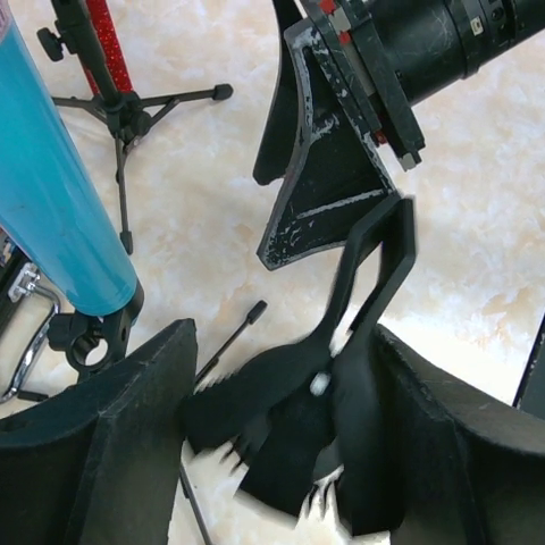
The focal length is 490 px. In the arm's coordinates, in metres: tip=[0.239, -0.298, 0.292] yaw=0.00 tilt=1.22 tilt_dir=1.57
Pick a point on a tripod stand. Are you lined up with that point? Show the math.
Tripod stand: pixel (116, 105)
Where the gripper would land if it went straight down: (276, 411)
Gap right in the picture ~ -0.136 m
Gap up in the picture ~ 0.242 m
Picture right, in the arm's axes = (cos(yaw), sin(yaw)) = (cos(0.00), sin(0.00)) = (1.000, 0.000)
Picture up, in the arm's axes = (-sin(yaw), cos(yaw)) = (0.000, 1.000)
Move = gap right * picture right + gap up * picture up = -0.136 * (1.000, 0.000) + 0.242 * (0.000, 1.000) = (-0.136, 0.242) m
Goal = tip + move = (0.239, -0.298) + (-0.136, 0.242) = (0.103, -0.056) m
Distance to move = sqrt((-0.136)**2 + 0.242**2) = 0.278 m
Lined up (within 0.02 m)? 0.278 >= 0.02, so no
